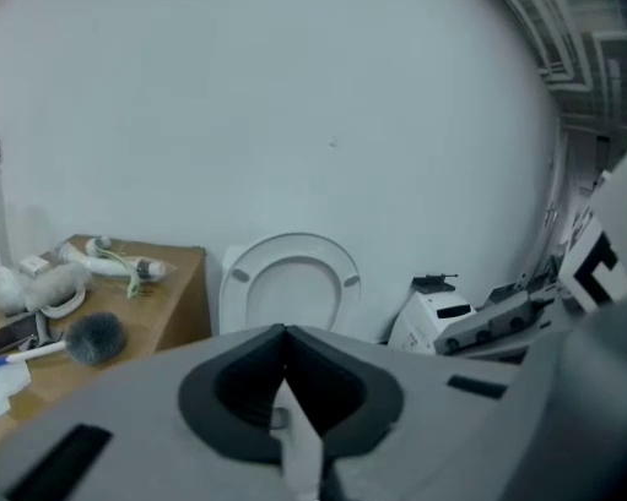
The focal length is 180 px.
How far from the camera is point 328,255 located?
41.9cm

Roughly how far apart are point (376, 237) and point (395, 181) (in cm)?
22.1

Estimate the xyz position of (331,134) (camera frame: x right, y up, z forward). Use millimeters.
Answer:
(65, 357, 509)

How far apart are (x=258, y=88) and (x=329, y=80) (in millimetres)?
219

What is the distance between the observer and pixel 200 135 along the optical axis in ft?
1.330

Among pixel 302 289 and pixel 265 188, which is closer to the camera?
pixel 302 289

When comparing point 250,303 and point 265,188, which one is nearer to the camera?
point 250,303

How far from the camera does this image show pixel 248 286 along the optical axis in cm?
38.6

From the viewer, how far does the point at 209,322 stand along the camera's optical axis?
65.9 cm

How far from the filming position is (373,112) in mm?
509

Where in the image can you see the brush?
(92, 341)

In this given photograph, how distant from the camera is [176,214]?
47.9 cm

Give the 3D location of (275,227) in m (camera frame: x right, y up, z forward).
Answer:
(-0.123, 0.076, 0.587)

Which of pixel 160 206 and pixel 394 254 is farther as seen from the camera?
pixel 394 254

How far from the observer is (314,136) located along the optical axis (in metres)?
0.500

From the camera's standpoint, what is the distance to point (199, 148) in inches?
16.58

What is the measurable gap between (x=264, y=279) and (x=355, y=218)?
404 millimetres

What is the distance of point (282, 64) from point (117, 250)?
2.553 ft
